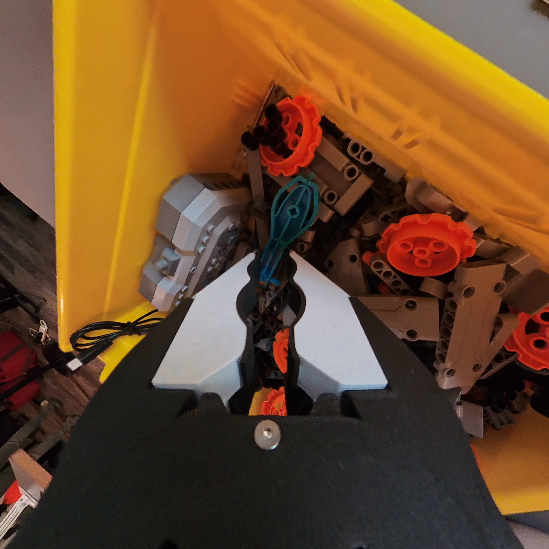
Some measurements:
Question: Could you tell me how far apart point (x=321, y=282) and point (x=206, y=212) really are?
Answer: 7.0 centimetres

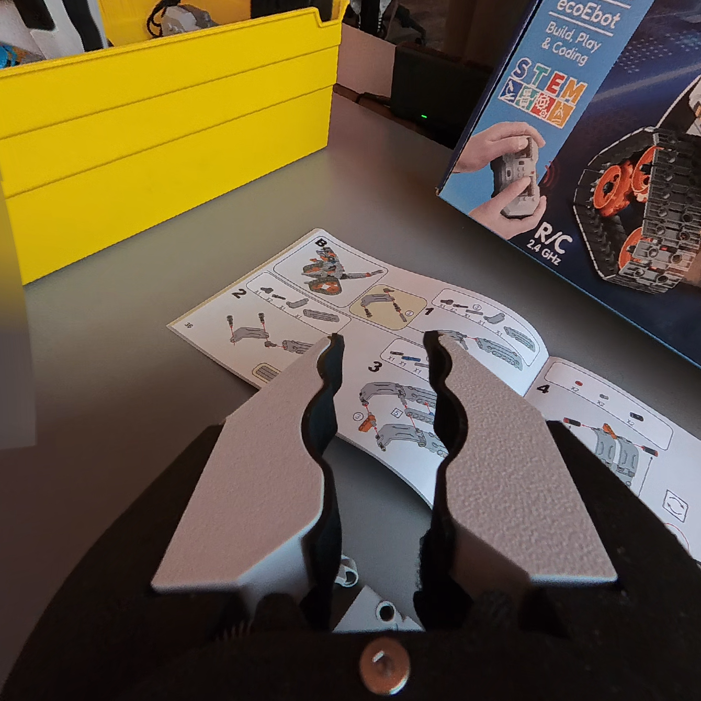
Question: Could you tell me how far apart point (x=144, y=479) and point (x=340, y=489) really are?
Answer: 8.4 centimetres

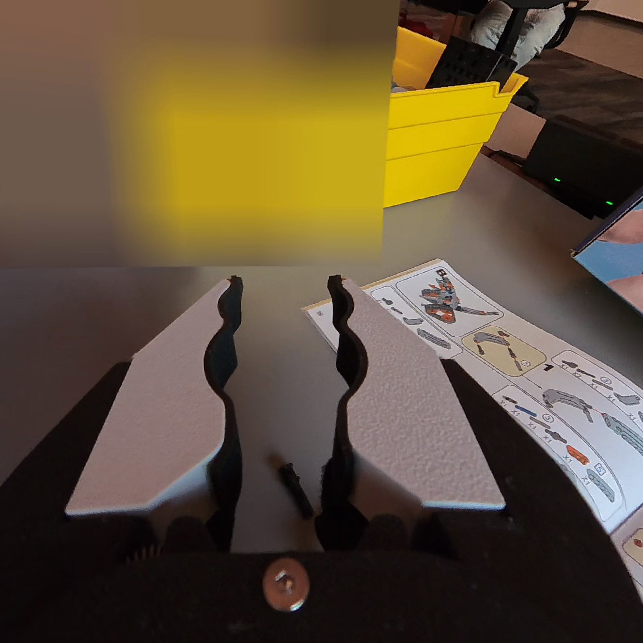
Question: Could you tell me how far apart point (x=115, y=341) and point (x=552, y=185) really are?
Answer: 43.7 centimetres

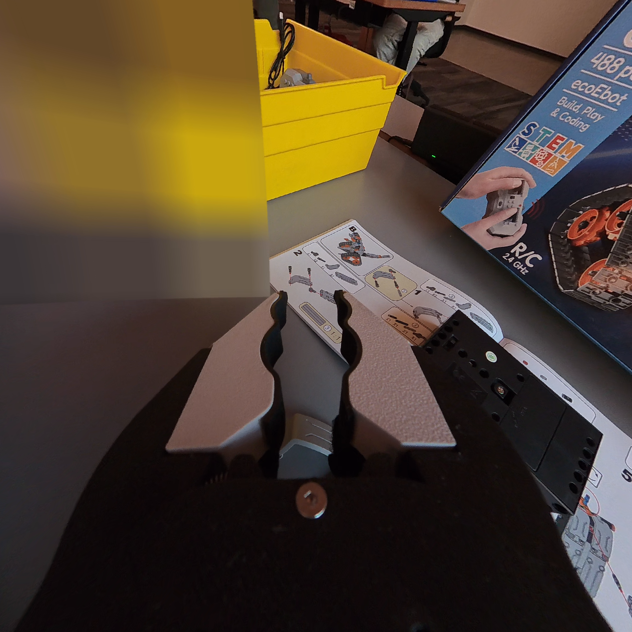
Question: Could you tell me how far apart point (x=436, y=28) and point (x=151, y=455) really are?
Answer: 297.0 centimetres

